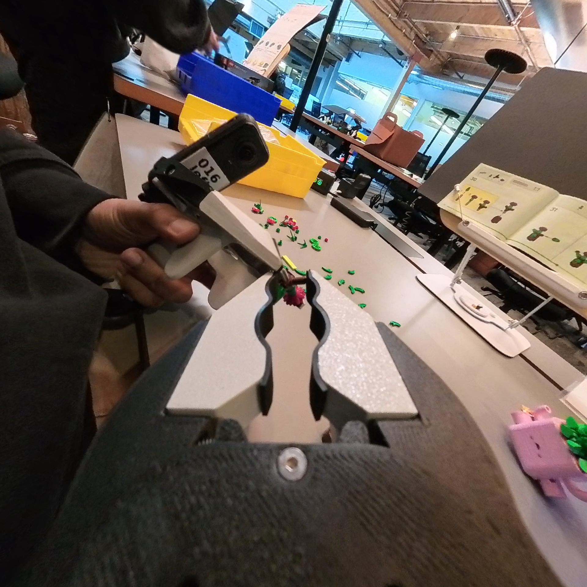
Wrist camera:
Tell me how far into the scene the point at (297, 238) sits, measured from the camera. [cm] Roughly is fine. 46 cm.
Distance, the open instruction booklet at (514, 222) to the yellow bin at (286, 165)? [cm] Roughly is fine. 45 cm.
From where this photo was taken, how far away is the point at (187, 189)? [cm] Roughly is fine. 15 cm.
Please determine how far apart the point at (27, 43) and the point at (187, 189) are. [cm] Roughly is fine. 84 cm.
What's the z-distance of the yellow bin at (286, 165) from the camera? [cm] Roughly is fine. 56 cm.
